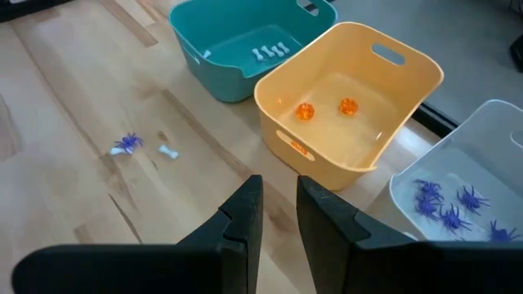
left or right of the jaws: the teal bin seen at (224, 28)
That's left.
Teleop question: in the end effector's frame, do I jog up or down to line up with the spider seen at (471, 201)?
It's down.
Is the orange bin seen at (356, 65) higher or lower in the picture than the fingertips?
In the picture, the orange bin seen at (356, 65) appears higher than the fingertips.
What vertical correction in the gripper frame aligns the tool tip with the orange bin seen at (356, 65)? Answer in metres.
Shift 0.030 metres up.
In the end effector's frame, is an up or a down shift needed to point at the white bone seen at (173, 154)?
It's down.
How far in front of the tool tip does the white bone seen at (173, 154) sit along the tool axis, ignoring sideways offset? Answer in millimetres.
196 millimetres forward.
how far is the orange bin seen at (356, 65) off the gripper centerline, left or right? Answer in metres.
0.127 metres right or so.
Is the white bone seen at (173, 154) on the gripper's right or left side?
Left, that's it.
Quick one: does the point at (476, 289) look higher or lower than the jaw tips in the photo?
The point at (476, 289) is lower in the photo.
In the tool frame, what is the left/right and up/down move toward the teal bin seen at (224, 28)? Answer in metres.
You'd move 0.066 metres left and 0.082 metres up.
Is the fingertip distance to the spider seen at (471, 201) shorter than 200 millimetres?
no
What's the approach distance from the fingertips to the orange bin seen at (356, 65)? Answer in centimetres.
About 29.7 centimetres, forward only.
